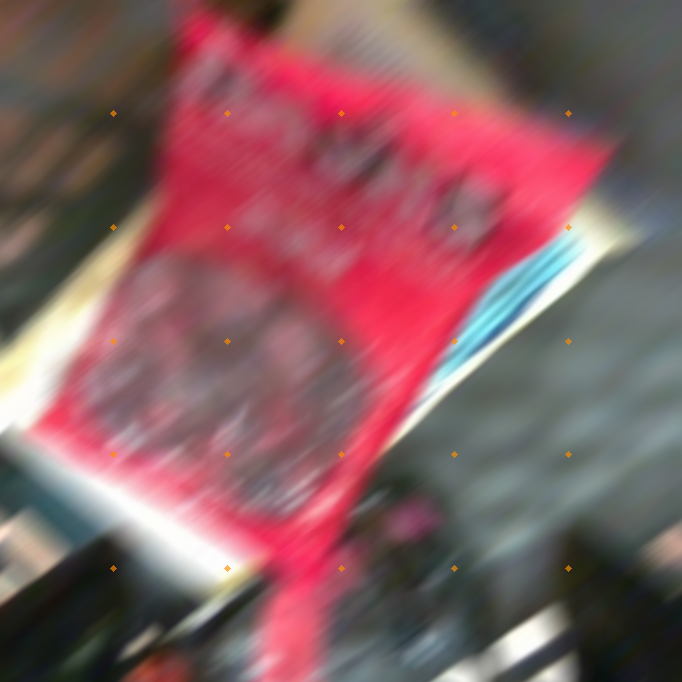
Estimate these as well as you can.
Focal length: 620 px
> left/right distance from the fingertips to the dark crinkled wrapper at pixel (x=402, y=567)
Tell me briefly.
About 0.023 m to the right.
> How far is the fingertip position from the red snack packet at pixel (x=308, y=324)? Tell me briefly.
I'd put it at 0.088 m.
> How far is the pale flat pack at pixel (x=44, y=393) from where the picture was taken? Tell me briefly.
I'd estimate 0.223 m.
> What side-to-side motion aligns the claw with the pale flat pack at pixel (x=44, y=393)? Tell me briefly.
0.110 m to the left to line up with the pale flat pack at pixel (x=44, y=393).
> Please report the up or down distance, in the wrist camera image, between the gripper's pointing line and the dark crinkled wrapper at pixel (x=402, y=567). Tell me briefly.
Jog 0.121 m down.
